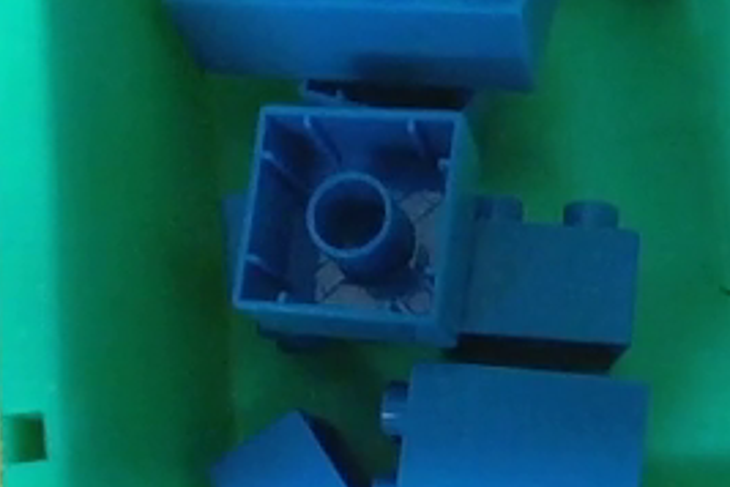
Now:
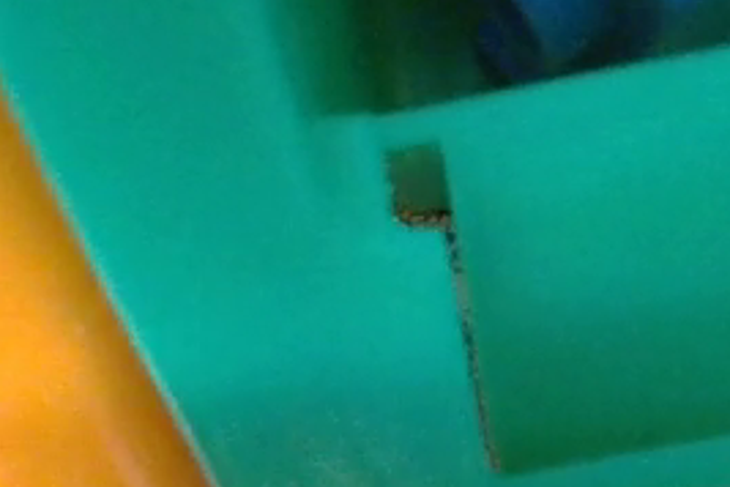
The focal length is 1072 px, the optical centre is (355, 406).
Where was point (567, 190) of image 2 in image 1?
out of view
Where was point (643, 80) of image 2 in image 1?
out of view
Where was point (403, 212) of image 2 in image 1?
out of view
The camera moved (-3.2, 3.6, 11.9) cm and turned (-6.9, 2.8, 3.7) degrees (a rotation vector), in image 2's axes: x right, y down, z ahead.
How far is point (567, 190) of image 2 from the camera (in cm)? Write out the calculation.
Match in image 1: out of view, so can't triangulate
Depth by eye ≈ 4.6 cm
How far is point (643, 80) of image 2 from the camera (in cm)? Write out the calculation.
Match in image 1: out of view, so can't triangulate
Depth by eye ≈ 4.4 cm
